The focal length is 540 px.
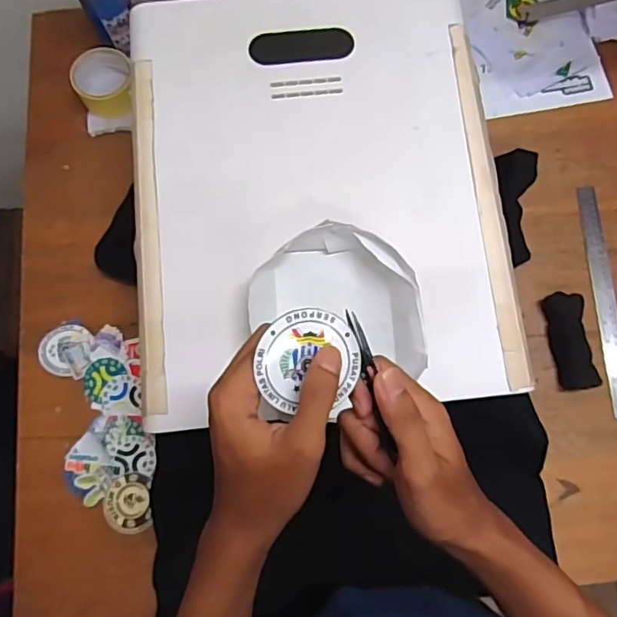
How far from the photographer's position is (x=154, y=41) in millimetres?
628

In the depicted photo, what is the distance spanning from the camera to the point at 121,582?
66.5 centimetres

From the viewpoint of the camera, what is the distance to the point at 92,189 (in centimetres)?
78.0

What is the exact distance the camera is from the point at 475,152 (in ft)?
1.968

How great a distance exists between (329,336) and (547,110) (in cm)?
66.4

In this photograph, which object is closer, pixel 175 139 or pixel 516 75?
pixel 175 139

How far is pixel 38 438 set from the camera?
2.309ft

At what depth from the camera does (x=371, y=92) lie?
0.618 m

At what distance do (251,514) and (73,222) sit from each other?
57.4 cm

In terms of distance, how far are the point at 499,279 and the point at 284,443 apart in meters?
0.352

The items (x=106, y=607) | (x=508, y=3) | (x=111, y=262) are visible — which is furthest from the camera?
(x=508, y=3)

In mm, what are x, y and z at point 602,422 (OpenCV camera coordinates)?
(385, 148, 711)

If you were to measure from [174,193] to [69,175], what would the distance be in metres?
0.284

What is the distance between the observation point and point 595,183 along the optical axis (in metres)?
0.778

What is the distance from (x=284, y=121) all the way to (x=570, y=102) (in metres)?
0.478

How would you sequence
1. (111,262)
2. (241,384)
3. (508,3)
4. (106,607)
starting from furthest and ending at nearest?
(508,3)
(111,262)
(106,607)
(241,384)

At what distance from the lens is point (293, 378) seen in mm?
341

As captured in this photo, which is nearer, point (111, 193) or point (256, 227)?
point (256, 227)

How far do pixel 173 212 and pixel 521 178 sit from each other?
1.575ft

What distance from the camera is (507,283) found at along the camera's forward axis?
1.896ft

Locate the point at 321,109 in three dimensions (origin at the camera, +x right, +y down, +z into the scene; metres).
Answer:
(0.015, -0.229, 0.616)

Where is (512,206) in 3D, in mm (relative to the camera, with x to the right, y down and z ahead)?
(288, -145, 757)

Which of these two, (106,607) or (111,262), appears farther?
(111,262)
